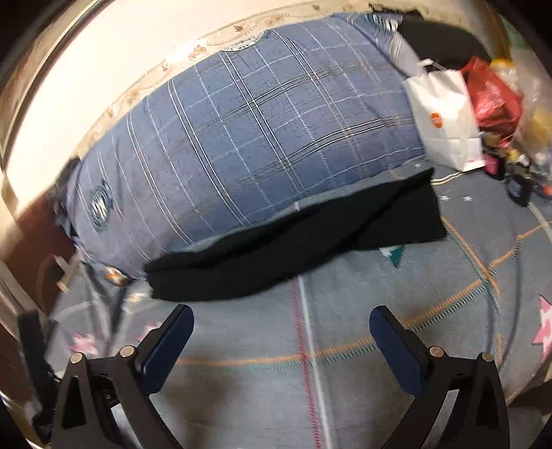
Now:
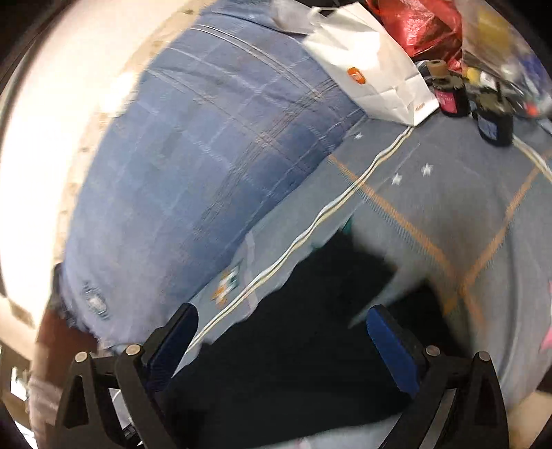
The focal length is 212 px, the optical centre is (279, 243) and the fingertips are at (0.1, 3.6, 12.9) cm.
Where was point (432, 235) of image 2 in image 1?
[464, 237]
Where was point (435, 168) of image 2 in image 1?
[473, 200]
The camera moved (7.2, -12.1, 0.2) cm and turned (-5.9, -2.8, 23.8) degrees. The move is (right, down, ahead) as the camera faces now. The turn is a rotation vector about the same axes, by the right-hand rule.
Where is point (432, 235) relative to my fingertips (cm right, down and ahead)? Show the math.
Same point in image 1: (464, 237)
Lens distortion: too large to triangulate
Depth ≈ 18.0 cm
Right of the camera ≈ 16.0 cm
Down from the camera ≈ -0.8 cm
Offset = (right, down, depth) - fingertips = (16.0, -0.8, 18.0) - (0.1, 3.6, 12.9) = (15.9, -4.4, 5.1) cm
Between the fingers? no
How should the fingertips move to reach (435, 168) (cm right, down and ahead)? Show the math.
Same point in image 1: (473, 200)
Lens distortion: too large to triangulate
Depth ≈ 20.2 cm
Right of the camera ≈ 19.7 cm
Down from the camera ≈ -9.5 cm
Offset = (right, down, depth) - fingertips = (19.7, -9.5, 20.2) - (0.1, 3.6, 12.9) = (19.6, -13.1, 7.3) cm
Between the fingers? no
